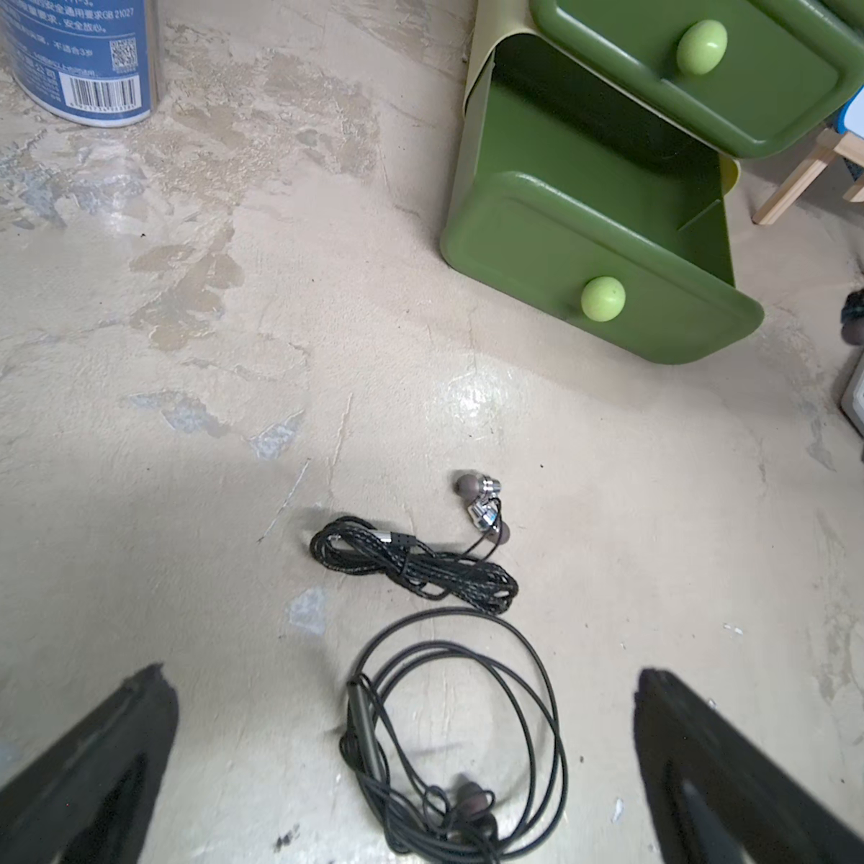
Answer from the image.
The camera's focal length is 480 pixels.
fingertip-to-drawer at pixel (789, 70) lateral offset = Right by 206 millimetres
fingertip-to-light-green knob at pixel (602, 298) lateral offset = Right by 107 millimetres
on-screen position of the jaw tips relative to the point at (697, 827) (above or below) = Above
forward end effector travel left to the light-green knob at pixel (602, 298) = 208 millimetres
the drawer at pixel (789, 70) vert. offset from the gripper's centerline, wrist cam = Up by 129 millimetres
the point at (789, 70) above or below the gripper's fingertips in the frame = Above
